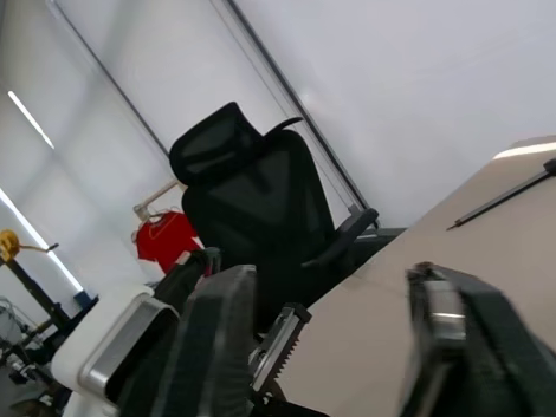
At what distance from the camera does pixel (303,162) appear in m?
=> 1.132
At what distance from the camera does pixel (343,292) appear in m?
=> 0.717
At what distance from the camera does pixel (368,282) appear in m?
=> 0.692
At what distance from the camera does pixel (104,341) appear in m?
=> 0.179
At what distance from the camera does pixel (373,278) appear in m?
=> 0.696
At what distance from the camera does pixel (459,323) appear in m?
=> 0.071
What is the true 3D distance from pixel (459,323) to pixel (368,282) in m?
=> 0.638
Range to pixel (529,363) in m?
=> 0.063
